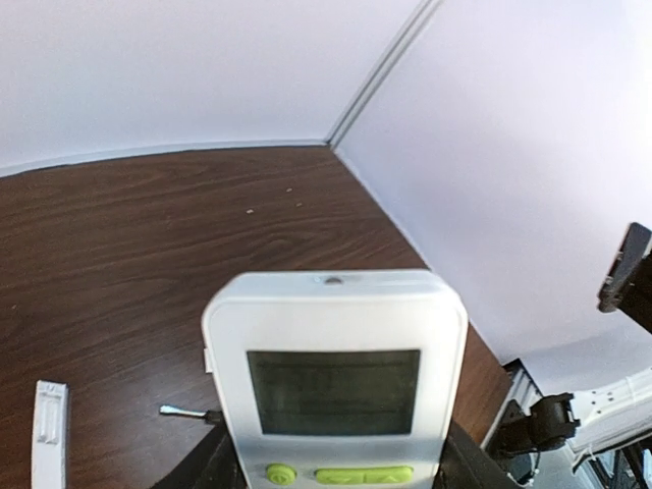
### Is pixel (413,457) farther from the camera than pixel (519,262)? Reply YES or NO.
NO.

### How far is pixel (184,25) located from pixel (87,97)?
~6.9 inches.

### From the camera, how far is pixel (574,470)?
~21.7 inches.

